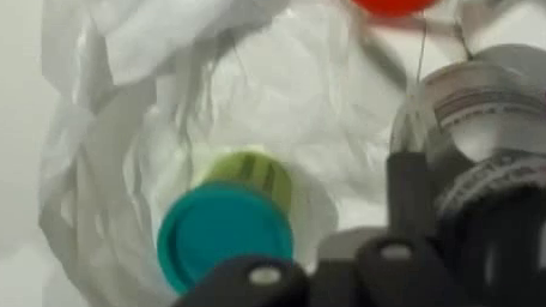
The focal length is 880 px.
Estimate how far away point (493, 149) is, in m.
0.170
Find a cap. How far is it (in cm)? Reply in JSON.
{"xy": [220, 224], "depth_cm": 32.7}
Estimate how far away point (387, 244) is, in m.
0.128
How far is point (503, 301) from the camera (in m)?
0.154
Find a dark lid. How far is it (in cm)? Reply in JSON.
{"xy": [535, 242], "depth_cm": 15.3}
